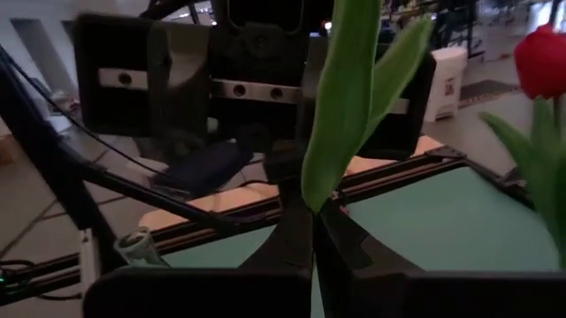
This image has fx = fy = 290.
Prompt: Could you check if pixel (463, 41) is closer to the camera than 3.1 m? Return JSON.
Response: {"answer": false}

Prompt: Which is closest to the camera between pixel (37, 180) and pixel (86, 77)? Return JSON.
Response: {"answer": "pixel (86, 77)"}

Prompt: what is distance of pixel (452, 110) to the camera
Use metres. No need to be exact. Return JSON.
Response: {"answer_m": 2.68}

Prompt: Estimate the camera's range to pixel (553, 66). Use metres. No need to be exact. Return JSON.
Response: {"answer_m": 0.17}

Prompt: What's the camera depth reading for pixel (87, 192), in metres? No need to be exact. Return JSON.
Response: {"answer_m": 0.48}

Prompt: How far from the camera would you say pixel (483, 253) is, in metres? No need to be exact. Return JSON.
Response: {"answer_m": 0.41}

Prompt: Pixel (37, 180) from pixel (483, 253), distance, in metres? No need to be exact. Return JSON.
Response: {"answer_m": 4.41}

